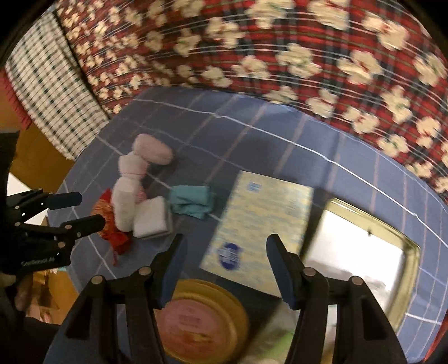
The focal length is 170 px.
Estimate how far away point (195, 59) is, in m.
0.305
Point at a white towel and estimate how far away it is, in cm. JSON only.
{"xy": [153, 220], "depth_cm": 22.6}
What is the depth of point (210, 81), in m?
0.362
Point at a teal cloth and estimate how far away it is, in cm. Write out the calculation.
Pixel: (195, 201)
Edge pixels: (189, 215), (193, 185)
Size in the image = sqrt((193 - 189)^2 + (215 - 185)^2) = 30 px
Real size: about 4.4 cm
Distance = focal length * real size / size in the image = 170 * 4.4 / 30 = 24.9 cm
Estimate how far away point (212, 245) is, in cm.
17.7
